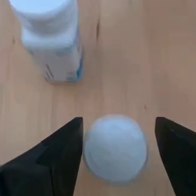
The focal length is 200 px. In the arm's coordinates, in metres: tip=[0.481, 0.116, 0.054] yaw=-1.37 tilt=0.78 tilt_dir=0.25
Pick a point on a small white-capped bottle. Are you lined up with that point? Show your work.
Small white-capped bottle: pixel (114, 148)
Spot straight below the gripper: (119, 128)
Offset right in the image ~ -0.003 m
Offset up in the image ~ -0.013 m
Image right, in the arm's axes = (cos(yaw), sin(yaw)) = (cos(-1.37), sin(-1.37)) = (0.199, -0.980)
Image up, in the arm's axes = (-sin(yaw), cos(yaw)) = (0.980, 0.199)
Move = offset right * image right + offset up * image up = -0.003 * (0.199, -0.980) + (-0.013) * (0.980, 0.199) = (-0.013, 0.000) m
Goal = tip + move = (0.481, 0.116) + (-0.013, 0.000) = (0.468, 0.116) m
Distance to move = sqrt((-0.013)**2 + 0.000**2) = 0.013 m
Lined up (within 0.02 m)? 0.013 < 0.02, so yes
